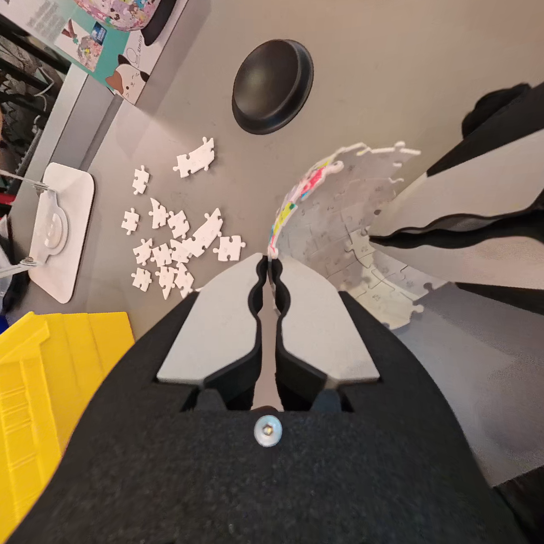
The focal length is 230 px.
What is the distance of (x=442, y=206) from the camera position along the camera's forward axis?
0.361 feet

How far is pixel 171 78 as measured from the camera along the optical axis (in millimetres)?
296

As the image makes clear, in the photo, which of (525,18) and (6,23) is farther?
(6,23)

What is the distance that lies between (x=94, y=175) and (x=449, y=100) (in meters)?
0.46

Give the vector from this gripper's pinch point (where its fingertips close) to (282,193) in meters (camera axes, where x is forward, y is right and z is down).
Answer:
(0.084, 0.011, -0.068)

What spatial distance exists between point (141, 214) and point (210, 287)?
11.13 inches

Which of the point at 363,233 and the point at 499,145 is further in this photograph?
the point at 363,233

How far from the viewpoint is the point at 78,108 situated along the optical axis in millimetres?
387

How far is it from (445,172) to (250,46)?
26.4cm

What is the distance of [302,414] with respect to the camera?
0.05m

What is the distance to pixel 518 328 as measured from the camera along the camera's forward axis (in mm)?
153

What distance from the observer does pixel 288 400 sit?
21.9 cm

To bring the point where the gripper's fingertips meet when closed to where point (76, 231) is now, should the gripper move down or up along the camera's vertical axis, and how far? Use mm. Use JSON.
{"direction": "up", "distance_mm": 57}

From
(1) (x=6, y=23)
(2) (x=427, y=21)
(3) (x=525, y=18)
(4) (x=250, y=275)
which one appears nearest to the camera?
(4) (x=250, y=275)

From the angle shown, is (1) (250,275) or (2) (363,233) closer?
(1) (250,275)

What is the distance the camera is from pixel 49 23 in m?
0.23

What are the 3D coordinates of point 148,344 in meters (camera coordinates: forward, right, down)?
(0.073, -0.039, 0.023)

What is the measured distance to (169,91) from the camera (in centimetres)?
29.7

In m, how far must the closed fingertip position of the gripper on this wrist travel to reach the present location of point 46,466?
0.47

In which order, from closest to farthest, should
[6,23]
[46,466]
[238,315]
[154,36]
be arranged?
1. [238,315]
2. [154,36]
3. [46,466]
4. [6,23]

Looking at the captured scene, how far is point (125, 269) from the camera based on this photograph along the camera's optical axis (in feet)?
1.08

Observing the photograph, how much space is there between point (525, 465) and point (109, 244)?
1.604 feet

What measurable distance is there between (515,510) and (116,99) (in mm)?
651

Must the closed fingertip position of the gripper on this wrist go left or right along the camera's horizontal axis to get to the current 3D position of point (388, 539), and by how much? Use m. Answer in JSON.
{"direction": "right", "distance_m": 0.020}

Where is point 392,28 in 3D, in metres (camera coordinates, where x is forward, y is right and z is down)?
(0.188, 0.099, -0.201)

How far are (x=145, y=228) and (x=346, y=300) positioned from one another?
1.016 ft

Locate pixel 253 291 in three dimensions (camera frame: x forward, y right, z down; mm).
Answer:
(96, -8, 8)
